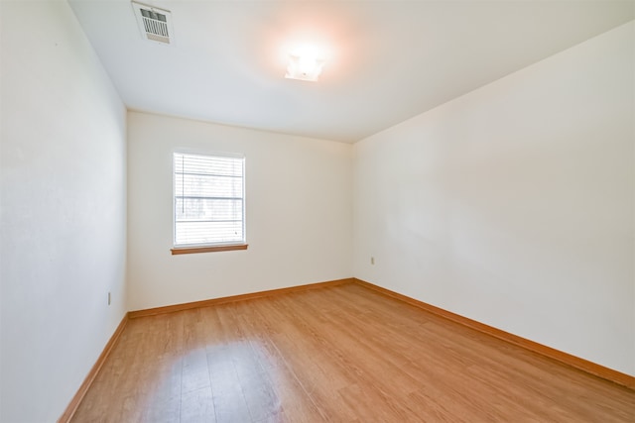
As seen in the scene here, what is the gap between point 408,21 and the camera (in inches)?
65.5

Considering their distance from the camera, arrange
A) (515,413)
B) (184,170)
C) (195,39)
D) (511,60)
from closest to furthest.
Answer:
(515,413)
(195,39)
(511,60)
(184,170)

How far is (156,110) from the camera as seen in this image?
2988mm

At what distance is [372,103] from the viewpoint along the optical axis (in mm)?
2900

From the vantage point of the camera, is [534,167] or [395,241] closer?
[534,167]

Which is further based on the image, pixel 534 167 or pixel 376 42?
pixel 534 167

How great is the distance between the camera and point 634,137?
173 centimetres

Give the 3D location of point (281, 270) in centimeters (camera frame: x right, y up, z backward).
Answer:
(-56, -92, -389)

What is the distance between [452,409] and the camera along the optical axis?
60.9 inches

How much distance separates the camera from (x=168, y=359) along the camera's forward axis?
2119mm

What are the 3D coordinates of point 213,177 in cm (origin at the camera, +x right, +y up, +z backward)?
(-144, 47, -348)

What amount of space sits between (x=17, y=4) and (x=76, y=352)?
6.07ft

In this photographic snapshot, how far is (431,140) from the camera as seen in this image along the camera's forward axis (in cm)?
312

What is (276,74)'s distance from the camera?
226 cm

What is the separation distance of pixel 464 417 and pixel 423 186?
2.39m

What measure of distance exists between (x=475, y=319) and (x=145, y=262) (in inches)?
150

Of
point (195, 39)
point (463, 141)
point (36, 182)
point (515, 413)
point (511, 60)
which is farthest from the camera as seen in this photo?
point (463, 141)

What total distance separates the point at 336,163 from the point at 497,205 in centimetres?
253

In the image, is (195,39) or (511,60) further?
(511,60)

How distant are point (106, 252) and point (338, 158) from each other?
11.2 feet

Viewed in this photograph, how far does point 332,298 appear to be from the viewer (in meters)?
3.65

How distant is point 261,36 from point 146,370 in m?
2.67

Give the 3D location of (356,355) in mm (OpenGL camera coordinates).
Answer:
(339, -1244, -2170)
